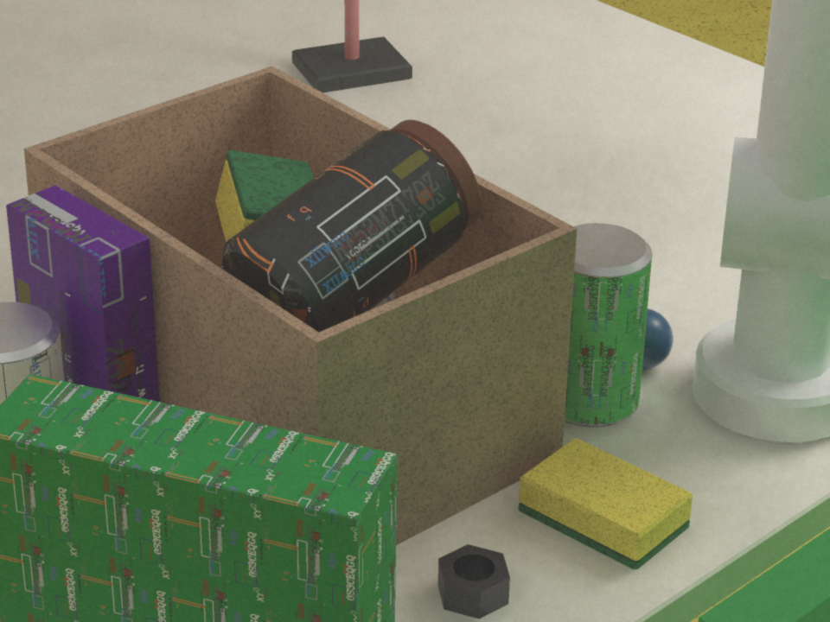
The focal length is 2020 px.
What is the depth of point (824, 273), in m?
1.272
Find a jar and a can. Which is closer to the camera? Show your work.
Jar: pixel (359, 226), depth ≈ 116.0 cm
Can: pixel (607, 325), depth ≈ 128.7 cm
Compare the depths: 116.0 < 128.7
Answer: jar
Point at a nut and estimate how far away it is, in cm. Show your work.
Position in the image: (473, 581)
Edge pixels: (438, 580), (509, 583)
Apparent size = √((509 − 438)² + (583 − 580)²) = 71 px
True size ≈ 4.1 cm
Depth = focal length × true size / apparent size = 2020 × 4.1 / 71 = 116.6 cm
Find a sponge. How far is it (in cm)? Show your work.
Position in the image: (605, 503)
Edge pixels: (535, 467), (675, 537)
Apparent size = √((675 − 535)² + (537 − 467)²) = 157 px
True size ≈ 9.6 cm
Depth = focal length × true size / apparent size = 2020 × 9.6 / 157 = 123.5 cm
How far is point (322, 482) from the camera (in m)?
1.010
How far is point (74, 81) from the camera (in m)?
1.774
